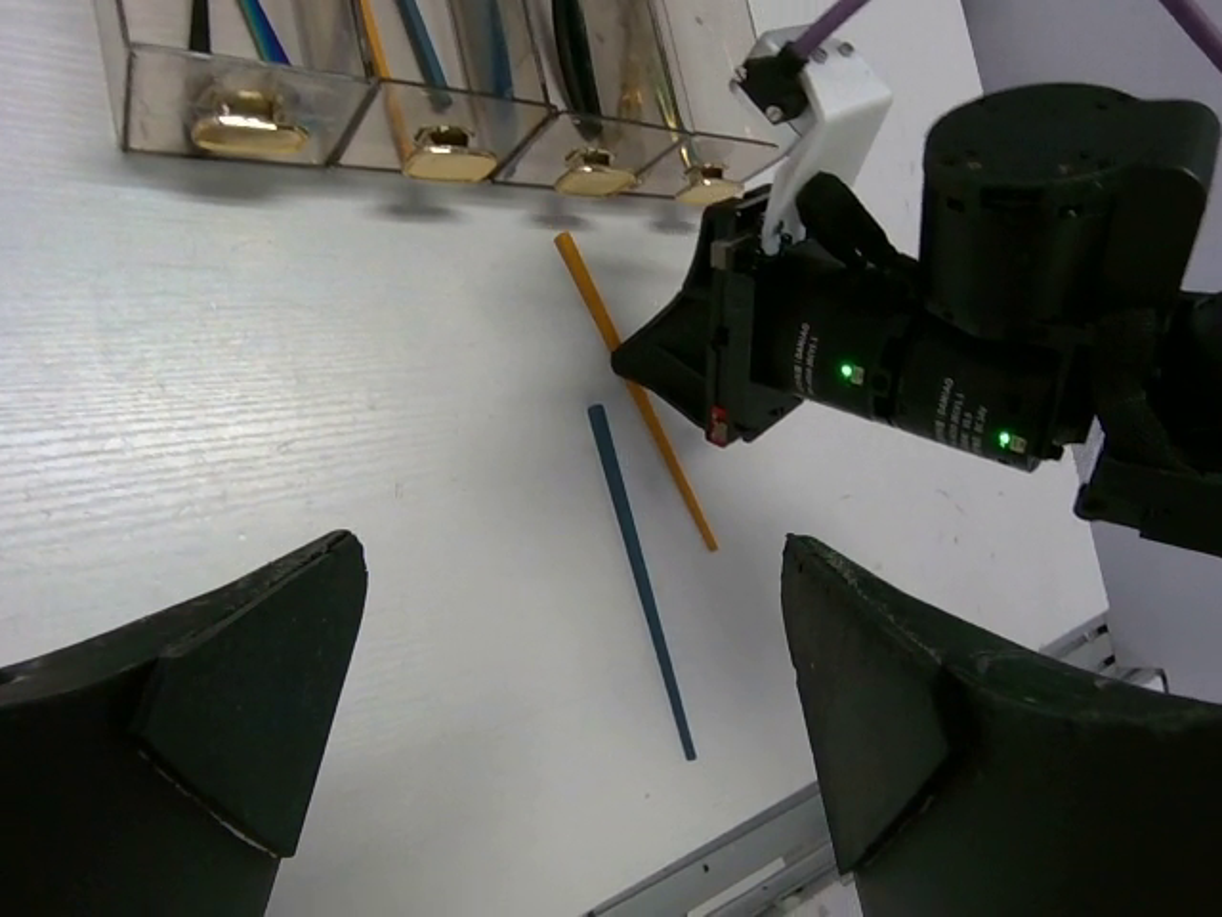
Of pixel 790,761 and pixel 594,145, pixel 790,761 is lower.
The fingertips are 0.182 metres off the work surface.
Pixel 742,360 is 0.104 metres above the work surface.
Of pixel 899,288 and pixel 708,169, pixel 708,169 is lower.
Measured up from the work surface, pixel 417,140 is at 0.036 metres.
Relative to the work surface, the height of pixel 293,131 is 0.038 metres.
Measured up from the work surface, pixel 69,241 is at 0.000 metres.
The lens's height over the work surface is 0.308 metres.
